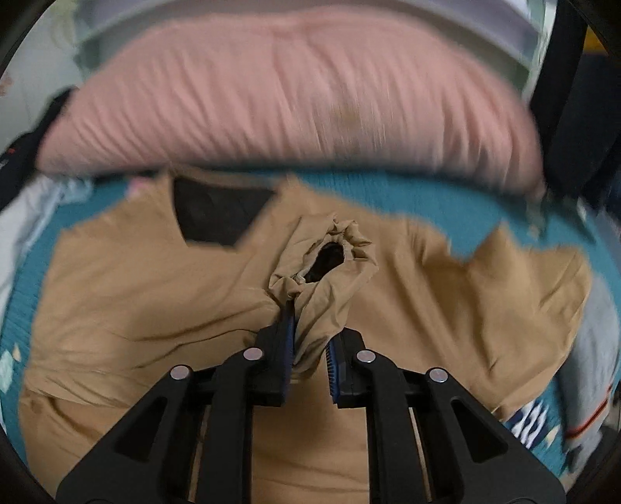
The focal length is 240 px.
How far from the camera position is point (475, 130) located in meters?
0.239

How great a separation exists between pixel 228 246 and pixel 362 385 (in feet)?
0.570

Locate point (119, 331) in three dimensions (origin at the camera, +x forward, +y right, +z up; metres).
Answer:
(0.137, -0.153, -0.060)

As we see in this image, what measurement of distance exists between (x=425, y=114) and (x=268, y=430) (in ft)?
1.143

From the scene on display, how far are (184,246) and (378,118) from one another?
0.813 feet

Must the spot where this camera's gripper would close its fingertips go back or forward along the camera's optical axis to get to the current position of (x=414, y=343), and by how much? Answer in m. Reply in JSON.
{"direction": "forward", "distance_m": 0.035}

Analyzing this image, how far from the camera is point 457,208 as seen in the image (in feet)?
1.000

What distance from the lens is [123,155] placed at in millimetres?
233

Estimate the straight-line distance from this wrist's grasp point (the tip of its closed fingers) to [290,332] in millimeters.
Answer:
39

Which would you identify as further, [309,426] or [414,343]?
[414,343]

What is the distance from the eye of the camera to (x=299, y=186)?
25.4 cm

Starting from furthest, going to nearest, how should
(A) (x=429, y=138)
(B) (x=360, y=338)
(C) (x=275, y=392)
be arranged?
(A) (x=429, y=138), (B) (x=360, y=338), (C) (x=275, y=392)

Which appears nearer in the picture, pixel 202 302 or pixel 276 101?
pixel 202 302

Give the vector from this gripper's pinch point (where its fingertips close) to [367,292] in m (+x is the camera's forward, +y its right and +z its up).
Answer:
(0.058, 0.045, 0.005)

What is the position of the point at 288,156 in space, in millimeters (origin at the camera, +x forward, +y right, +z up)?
(279, -29, 123)

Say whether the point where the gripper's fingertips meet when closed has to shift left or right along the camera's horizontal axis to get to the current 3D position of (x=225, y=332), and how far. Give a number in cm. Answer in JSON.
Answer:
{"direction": "left", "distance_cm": 6.0}

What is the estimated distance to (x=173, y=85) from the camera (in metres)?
0.201

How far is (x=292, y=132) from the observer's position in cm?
24.6

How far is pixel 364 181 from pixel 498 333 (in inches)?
9.98

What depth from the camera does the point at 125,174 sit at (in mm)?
290

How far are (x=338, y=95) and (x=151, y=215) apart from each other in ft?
0.784

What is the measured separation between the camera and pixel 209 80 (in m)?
0.204

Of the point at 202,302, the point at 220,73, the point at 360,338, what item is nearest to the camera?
the point at 360,338

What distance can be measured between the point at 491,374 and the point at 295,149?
316 millimetres

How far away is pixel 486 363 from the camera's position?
0.154 m

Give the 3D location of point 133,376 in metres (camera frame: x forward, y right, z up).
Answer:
(0.121, -0.130, -0.089)

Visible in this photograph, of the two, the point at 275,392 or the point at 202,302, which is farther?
the point at 202,302
